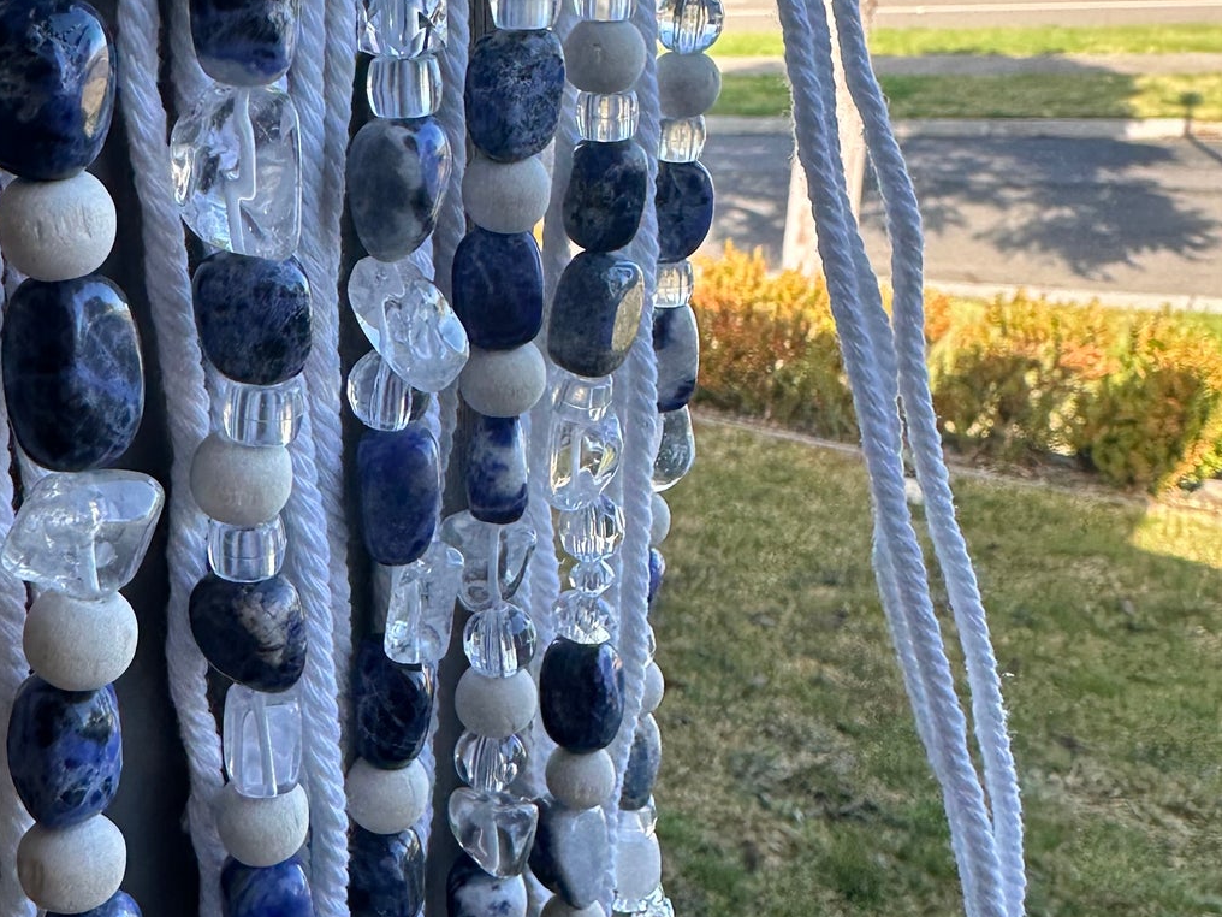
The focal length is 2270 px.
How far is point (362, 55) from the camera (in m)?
0.25
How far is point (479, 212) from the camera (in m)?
0.26
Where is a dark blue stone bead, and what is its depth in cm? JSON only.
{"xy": [71, 371], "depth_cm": 21.0}
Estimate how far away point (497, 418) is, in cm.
27.2
